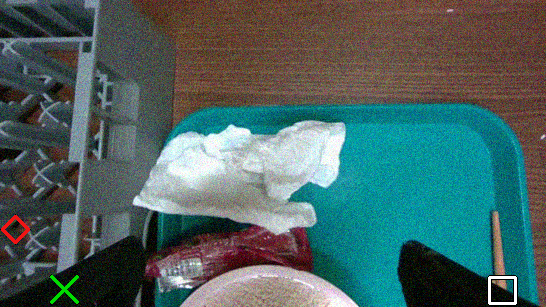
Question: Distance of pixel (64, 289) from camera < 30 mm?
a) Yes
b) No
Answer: b

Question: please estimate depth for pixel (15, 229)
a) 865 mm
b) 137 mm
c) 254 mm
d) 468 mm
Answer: c

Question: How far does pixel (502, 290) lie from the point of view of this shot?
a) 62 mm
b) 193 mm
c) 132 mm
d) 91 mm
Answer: a

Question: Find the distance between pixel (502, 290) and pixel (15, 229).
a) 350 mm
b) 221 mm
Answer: a

